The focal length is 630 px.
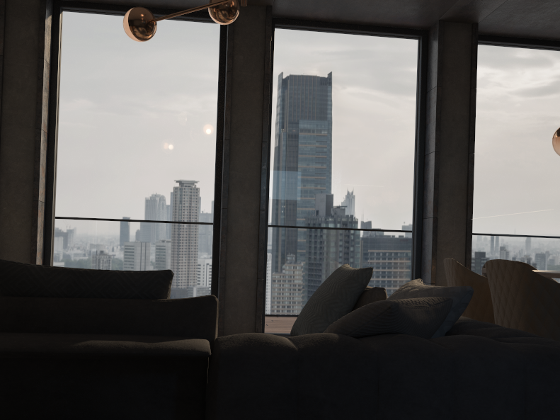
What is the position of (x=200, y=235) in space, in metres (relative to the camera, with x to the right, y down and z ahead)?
(-0.73, 0.23, 5.69)

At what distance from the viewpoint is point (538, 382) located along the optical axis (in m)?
1.67

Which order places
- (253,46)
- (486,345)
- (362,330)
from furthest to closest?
1. (253,46)
2. (362,330)
3. (486,345)

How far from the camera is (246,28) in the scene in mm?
5599

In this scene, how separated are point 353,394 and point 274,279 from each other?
4.17m

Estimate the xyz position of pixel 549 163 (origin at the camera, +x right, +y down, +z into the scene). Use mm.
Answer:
(2642, -455, 6204)

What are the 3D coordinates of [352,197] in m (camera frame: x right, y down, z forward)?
(0.68, -0.11, 5.91)

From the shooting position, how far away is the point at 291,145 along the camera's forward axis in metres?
5.86

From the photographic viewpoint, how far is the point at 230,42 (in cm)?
554

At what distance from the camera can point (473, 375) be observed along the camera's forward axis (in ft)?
5.42

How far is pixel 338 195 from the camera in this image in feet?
19.3

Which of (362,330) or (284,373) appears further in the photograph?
(362,330)

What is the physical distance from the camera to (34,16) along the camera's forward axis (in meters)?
5.35

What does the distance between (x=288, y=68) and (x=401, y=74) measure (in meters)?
1.08

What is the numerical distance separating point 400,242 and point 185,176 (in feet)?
6.93

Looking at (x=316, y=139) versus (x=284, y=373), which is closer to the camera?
(x=284, y=373)

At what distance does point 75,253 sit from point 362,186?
8.86 ft

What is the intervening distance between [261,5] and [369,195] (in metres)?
1.96

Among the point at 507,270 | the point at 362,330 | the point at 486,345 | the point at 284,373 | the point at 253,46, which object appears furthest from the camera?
the point at 253,46

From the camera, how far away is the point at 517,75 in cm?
622

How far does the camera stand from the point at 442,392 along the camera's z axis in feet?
5.36

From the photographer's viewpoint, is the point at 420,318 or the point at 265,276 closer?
the point at 420,318

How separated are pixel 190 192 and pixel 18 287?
3927mm
